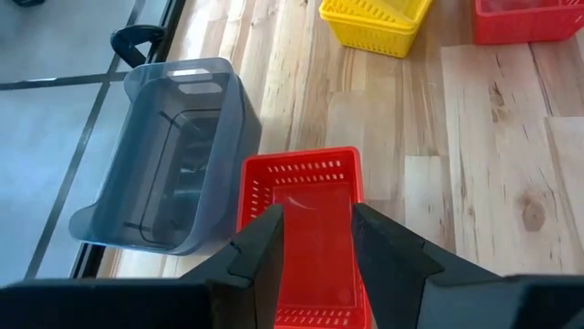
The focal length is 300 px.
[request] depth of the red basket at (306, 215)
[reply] 31.4 cm
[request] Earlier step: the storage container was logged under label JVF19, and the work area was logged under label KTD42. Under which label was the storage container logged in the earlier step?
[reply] Label JVF19
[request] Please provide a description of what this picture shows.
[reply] The picture shows a wooden surface viewed from above, with red and yellow perforated plastic baskets, a translucent bluish-grey bin and two dark gripper fingers in the foreground.
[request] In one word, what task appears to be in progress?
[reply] Sorting
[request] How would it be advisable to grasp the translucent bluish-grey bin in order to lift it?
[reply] Grip it gently by the rim.
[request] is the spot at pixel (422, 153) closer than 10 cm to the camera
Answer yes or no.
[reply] no
